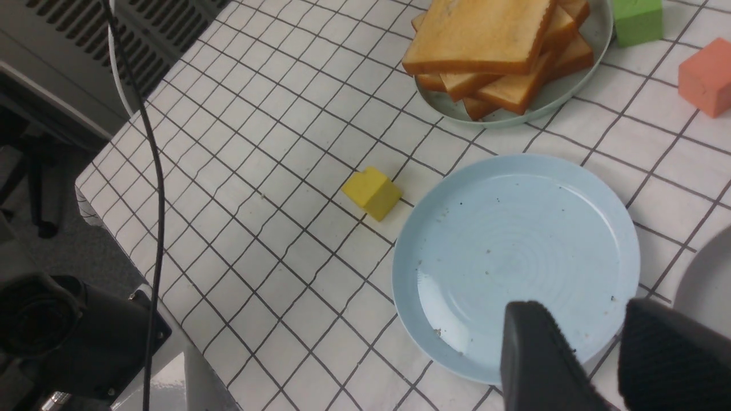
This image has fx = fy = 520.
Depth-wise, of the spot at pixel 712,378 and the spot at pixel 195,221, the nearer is the spot at pixel 712,378.
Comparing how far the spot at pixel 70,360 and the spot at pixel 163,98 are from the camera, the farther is the spot at pixel 163,98.
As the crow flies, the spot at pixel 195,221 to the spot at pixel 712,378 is 23.6 inches.
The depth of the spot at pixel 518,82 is 17.5 inches.
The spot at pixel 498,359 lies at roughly 15.0 inches from the camera.
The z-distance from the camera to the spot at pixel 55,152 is 89.3 inches.
